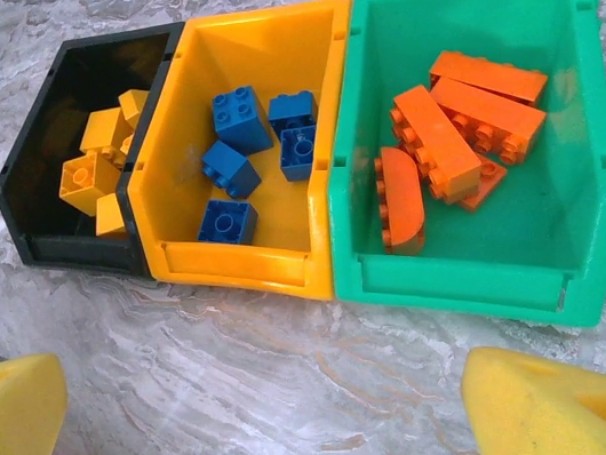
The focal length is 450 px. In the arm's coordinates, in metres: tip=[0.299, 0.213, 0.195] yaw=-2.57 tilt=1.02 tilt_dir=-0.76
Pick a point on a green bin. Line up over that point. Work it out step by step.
Green bin: pixel (440, 278)
Where the gripper would land: (386, 427)
Gap right in the image: about 0.042 m
Gap up in the image: about 0.061 m
Image right, in the arm's axes = (cos(yaw), sin(yaw)) = (cos(-2.57), sin(-2.57)) = (-0.841, -0.541)
Image up, in the arm's axes = (-sin(yaw), cos(yaw)) = (0.541, -0.841)
Move = gap right * image right + gap up * image up = 0.042 * (-0.841, -0.541) + 0.061 * (0.541, -0.841) = (-0.002, -0.074) m
New position = tip + move = (0.299, 0.213) + (-0.002, -0.074) = (0.297, 0.139) m
Length of the move = sqrt((-0.002)^2 + (-0.074)^2) = 0.074 m
Lined up before the move (within 0.02 m)? 0.074 >= 0.02, so no
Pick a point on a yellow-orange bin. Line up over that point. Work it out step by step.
Yellow-orange bin: pixel (234, 266)
Where the gripper would land: (386, 427)
Gap right in the image: about -0.068 m
Gap up in the image: about 0.085 m
Image right, in the arm's axes = (cos(yaw), sin(yaw)) = (cos(-2.57), sin(-2.57)) = (-0.841, -0.541)
Image up, in the arm's axes = (-sin(yaw), cos(yaw)) = (0.541, -0.841)
Move = gap right * image right + gap up * image up = -0.068 * (-0.841, -0.541) + 0.085 * (0.541, -0.841) = (0.103, -0.035) m
New position = tip + move = (0.299, 0.213) + (0.103, -0.035) = (0.402, 0.178) m
Length of the move = sqrt(0.103^2 + (-0.035)^2) = 0.109 m
Lined up before the move (within 0.02 m)? 0.109 >= 0.02, so no
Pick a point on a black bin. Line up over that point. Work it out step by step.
Black bin: pixel (63, 244)
Where the gripper would land: (386, 427)
Gap right in the image: about -0.200 m
Gap up in the image: about 0.122 m
Image right, in the arm's axes = (cos(yaw), sin(yaw)) = (cos(-2.57), sin(-2.57)) = (-0.841, -0.541)
Image up, in the arm's axes = (-sin(yaw), cos(yaw)) = (0.541, -0.841)
Move = gap right * image right + gap up * image up = -0.200 * (-0.841, -0.541) + 0.122 * (0.541, -0.841) = (0.234, 0.006) m
New position = tip + move = (0.299, 0.213) + (0.234, 0.006) = (0.533, 0.219) m
Length of the move = sqrt(0.234^2 + 0.006^2) = 0.234 m
Lined up before the move (within 0.02 m)? 0.234 >= 0.02, so no
